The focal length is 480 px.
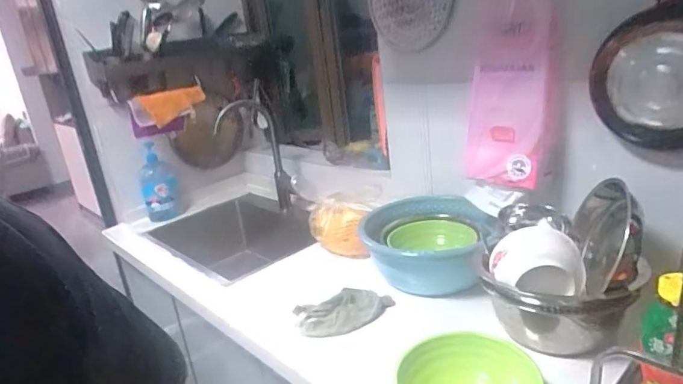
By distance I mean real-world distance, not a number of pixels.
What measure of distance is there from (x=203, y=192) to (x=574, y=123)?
4.249 feet

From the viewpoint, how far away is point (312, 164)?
1.62m

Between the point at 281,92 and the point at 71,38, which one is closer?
the point at 71,38

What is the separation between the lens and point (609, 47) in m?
0.77

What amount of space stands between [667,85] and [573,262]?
1.021ft

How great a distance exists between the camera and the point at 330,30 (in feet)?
6.04

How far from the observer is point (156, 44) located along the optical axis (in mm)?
1643

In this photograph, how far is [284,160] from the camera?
162.4 cm

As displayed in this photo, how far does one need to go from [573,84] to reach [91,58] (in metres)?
1.41

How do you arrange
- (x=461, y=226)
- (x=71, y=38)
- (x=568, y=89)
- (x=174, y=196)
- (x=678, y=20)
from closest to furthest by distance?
(x=678, y=20) → (x=568, y=89) → (x=461, y=226) → (x=71, y=38) → (x=174, y=196)

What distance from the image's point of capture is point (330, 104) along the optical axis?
2215mm

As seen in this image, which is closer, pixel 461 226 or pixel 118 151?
pixel 461 226

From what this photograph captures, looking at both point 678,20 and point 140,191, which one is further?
point 140,191

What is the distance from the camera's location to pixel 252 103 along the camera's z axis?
1699 mm

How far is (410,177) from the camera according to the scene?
137.4 cm

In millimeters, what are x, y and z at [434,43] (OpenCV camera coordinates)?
(204, -327, 1052)

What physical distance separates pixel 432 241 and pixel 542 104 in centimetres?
40.6

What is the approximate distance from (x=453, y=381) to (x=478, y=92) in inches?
21.71

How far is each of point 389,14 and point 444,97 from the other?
0.25m

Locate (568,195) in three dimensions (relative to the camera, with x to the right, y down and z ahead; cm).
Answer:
(44.4, 0.8, 93.6)

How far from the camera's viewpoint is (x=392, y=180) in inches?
54.90

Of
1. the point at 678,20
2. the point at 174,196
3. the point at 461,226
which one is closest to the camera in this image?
the point at 678,20

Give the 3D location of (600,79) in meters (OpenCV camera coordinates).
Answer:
(0.434, -0.189, 0.801)
